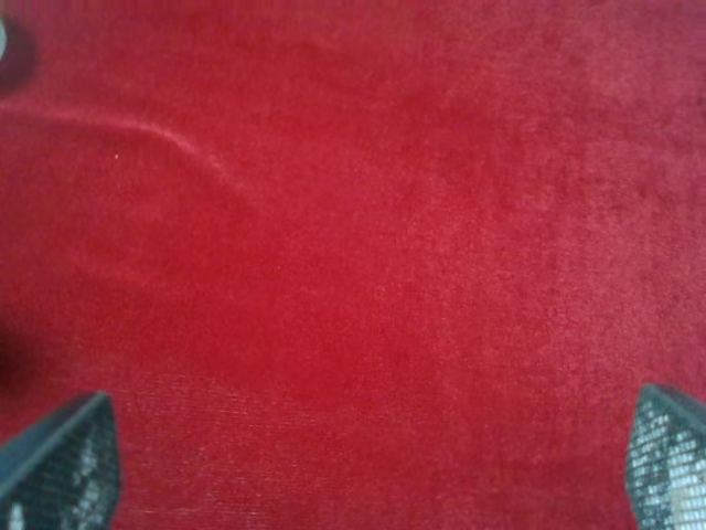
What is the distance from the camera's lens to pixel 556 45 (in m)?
0.544

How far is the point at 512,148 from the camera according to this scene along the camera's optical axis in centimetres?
50.6

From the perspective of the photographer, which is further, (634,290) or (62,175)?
(634,290)

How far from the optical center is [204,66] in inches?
18.52

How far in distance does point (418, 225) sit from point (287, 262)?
0.098m

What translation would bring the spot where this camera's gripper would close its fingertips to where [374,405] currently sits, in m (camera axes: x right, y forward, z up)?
(0.011, 0.307, -0.057)

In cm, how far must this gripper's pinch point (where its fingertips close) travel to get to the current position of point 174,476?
30.5

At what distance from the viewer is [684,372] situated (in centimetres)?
48.4

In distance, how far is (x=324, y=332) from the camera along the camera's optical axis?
0.434 m

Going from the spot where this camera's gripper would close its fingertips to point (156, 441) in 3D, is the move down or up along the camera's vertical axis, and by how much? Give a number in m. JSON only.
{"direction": "down", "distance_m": 0.070}

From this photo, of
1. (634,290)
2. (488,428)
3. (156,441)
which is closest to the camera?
(156,441)

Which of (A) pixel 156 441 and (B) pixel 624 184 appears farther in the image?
(B) pixel 624 184

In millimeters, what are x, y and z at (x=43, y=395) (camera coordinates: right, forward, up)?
(-177, 389, -73)

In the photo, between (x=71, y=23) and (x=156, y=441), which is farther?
(x=71, y=23)

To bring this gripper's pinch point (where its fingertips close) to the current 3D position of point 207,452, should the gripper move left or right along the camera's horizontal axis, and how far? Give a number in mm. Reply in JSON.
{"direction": "left", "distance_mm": 89}

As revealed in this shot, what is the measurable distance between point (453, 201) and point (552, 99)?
0.416 ft

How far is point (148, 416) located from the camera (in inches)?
15.63

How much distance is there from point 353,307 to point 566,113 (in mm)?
239

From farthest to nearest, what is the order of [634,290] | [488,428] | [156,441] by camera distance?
[634,290] → [488,428] → [156,441]

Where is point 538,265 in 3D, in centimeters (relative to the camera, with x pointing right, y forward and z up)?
(13.7, 48.3, 0.3)

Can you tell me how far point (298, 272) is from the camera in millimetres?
441

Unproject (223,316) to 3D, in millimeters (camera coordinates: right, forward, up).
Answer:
(-81, 423, -30)

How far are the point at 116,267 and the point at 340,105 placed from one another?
0.194 meters

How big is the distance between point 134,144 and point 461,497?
31.2 cm

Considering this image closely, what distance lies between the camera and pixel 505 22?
53.9 cm

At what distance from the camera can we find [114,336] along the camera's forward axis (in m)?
0.406

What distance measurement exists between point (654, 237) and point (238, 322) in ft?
1.052
